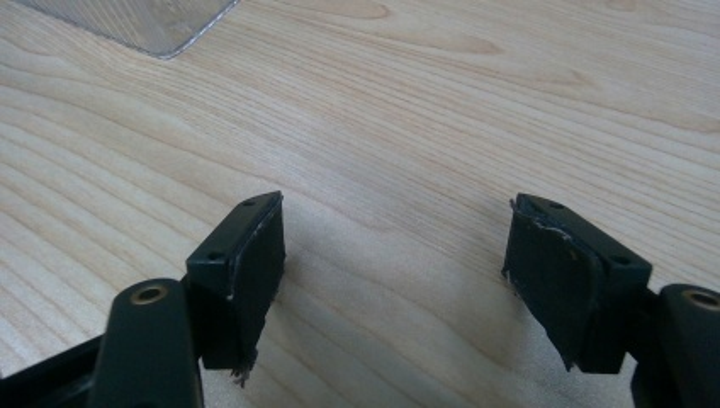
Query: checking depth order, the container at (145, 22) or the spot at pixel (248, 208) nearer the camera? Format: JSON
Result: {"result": "spot at pixel (248, 208)"}
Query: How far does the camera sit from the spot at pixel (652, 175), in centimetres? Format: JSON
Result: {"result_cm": 12.2}
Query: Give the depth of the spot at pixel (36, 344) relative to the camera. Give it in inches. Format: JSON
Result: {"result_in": 3.8}
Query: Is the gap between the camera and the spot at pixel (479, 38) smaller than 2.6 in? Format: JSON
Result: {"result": false}
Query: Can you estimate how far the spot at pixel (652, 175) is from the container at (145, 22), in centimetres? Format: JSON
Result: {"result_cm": 18.9}
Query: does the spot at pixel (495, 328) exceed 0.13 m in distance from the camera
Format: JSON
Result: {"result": false}
